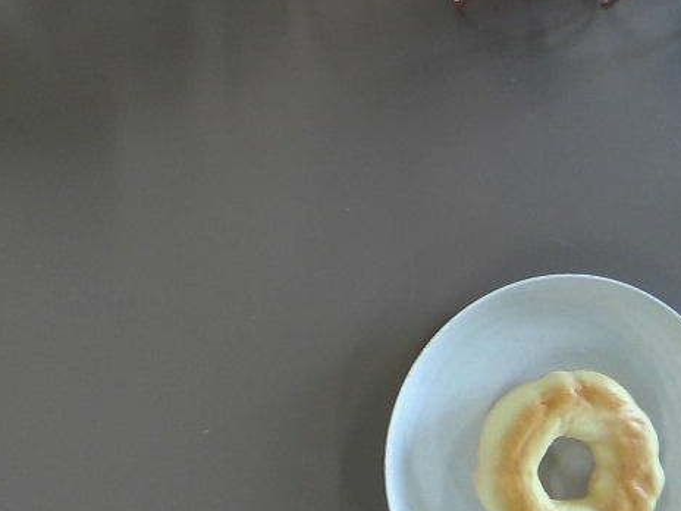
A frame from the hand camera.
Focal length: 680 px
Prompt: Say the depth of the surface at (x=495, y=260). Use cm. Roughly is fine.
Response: Approx. 40cm.

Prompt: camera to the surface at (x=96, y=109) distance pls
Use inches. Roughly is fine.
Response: Approx. 14in.

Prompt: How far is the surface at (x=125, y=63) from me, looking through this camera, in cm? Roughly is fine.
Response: Approx. 37cm.

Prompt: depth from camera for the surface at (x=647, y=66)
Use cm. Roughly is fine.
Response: Approx. 41cm.

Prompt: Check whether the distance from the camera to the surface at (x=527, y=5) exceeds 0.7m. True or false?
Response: False.

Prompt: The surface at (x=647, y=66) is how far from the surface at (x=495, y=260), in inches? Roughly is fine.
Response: Approx. 6in.

